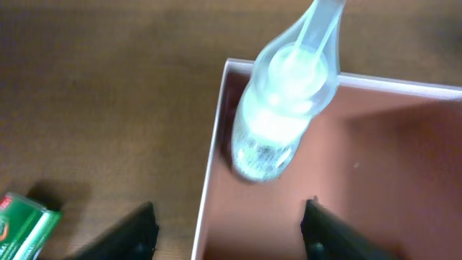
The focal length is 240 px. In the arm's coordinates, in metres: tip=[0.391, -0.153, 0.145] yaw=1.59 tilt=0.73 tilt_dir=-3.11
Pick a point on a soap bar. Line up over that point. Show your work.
Soap bar: at (27, 220)
Where the gripper would land: (232, 203)
Offset right in the picture ≈ -0.183 m
Offset up in the picture ≈ -0.014 m
Picture right, in the arm's axes = (cos(yaw), sin(yaw)) = (cos(1.59), sin(1.59)) = (-0.019, 1.000)
Picture up, in the arm's axes = (-sin(yaw), cos(yaw)) = (-1.000, -0.019)
Move = offset right × picture right + offset up × picture up = -0.183 × (-0.019, 1.000) + (-0.014) × (-1.000, -0.019) = (0.017, -0.183) m
New position = tip + move = (0.391, -0.153) + (0.017, -0.183) = (0.408, -0.336) m
Distance to move = √(0.017² + (-0.183)²) = 0.184 m
Lined up already (within 0.02 m)? 0.184 ≥ 0.02, so no
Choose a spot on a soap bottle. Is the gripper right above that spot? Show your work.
Soap bottle: at (291, 89)
Where the gripper would land: (232, 203)
Offset right in the picture ≈ 0.025 m
Offset up in the picture ≈ 0.051 m
Picture right, in the arm's axes = (cos(yaw), sin(yaw)) = (cos(1.59), sin(1.59)) = (-0.019, 1.000)
Picture up, in the arm's axes = (-sin(yaw), cos(yaw)) = (-1.000, -0.019)
Move = offset right × picture right + offset up × picture up = 0.025 × (-0.019, 1.000) + 0.051 × (-1.000, -0.019) = (-0.051, 0.024) m
New position = tip + move = (0.391, -0.153) + (-0.051, 0.024) = (0.340, -0.129) m
Distance to move = √((-0.051)² + 0.024²) = 0.056 m
Lined up (within 0.02 m)? 0.056 ≥ 0.02, so no
